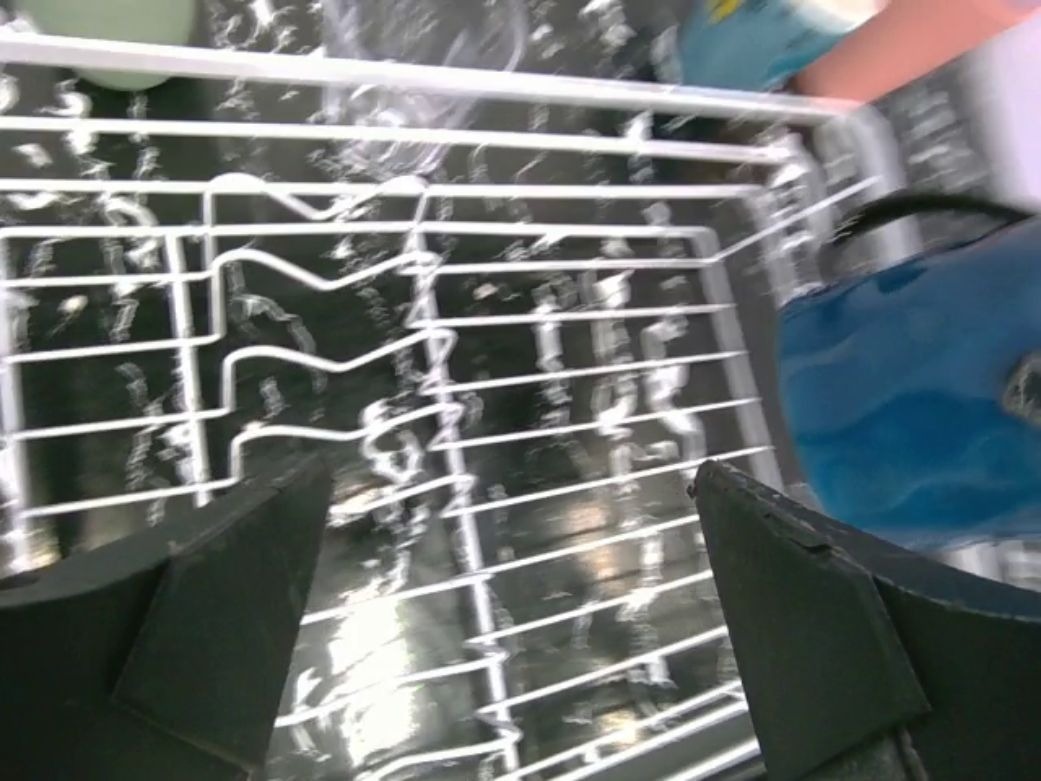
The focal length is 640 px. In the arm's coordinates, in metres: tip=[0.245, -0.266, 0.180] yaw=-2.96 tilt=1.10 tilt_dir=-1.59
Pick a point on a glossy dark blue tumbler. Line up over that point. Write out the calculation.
Glossy dark blue tumbler: at (908, 362)
Spot straight below the gripper: (383, 498)
Gap right in the picture ≈ 0.110 m
Gap up in the picture ≈ 0.036 m
Picture right, in the arm's axes = (cos(yaw), sin(yaw)) = (cos(-2.96), sin(-2.96)) = (-0.984, -0.181)
Picture up, in the arm's axes = (-sin(yaw), cos(yaw)) = (0.181, -0.984)
Move = gap right × picture right + gap up × picture up = 0.110 × (-0.984, -0.181) + 0.036 × (0.181, -0.984) = (-0.102, -0.055) m
New position = tip + move = (0.245, -0.266) + (-0.102, -0.055) = (0.143, -0.321) m
Distance to move = √((-0.102)² + (-0.055)²) = 0.116 m
Already lined up (within 0.02 m)? 0.116 ≥ 0.02, so no
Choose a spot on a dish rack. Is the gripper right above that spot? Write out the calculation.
Dish rack: at (804, 158)
Spot straight below the gripper: (383, 498)
Gap right in the picture ≈ 0.288 m
Gap up in the picture ≈ 0.250 m
Picture right, in the arm's axes = (cos(yaw), sin(yaw)) = (cos(-2.96), sin(-2.96)) = (-0.984, -0.181)
Picture up, in the arm's axes = (-sin(yaw), cos(yaw)) = (0.181, -0.984)
Move = gap right × picture right + gap up × picture up = 0.288 × (-0.984, -0.181) + 0.250 × (0.181, -0.984) = (-0.238, -0.298) m
New position = tip + move = (0.245, -0.266) + (-0.238, -0.298) = (0.007, -0.564) m
Distance to move = √((-0.238)² + (-0.298)²) = 0.381 m
Lined up (within 0.02 m)? 0.381 ≥ 0.02, so no
